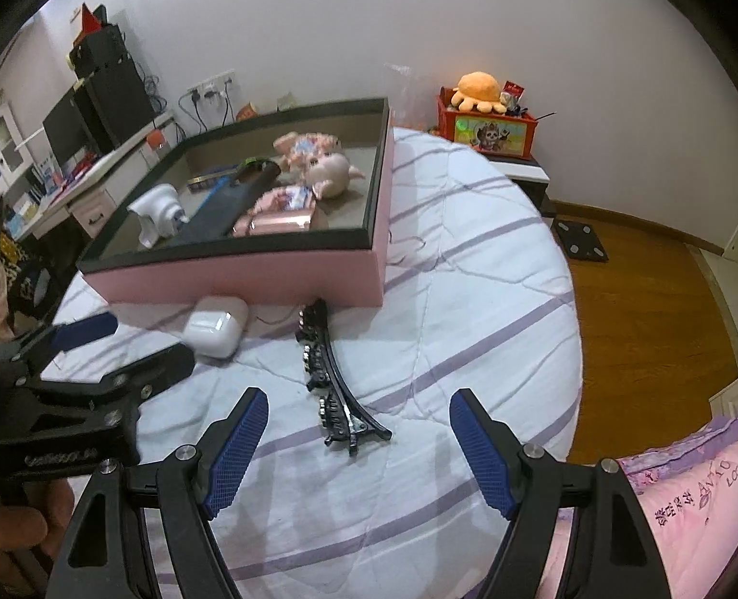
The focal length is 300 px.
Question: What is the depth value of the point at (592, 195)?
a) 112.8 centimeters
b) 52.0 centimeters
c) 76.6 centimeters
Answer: a

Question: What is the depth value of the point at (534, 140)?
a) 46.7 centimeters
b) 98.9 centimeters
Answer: b

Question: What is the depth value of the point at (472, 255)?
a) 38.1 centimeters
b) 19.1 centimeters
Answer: b

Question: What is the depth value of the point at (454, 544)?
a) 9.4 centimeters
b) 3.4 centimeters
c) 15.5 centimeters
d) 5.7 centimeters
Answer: a

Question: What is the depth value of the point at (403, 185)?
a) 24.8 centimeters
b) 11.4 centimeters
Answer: a

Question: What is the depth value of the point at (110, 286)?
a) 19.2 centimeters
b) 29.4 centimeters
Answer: a

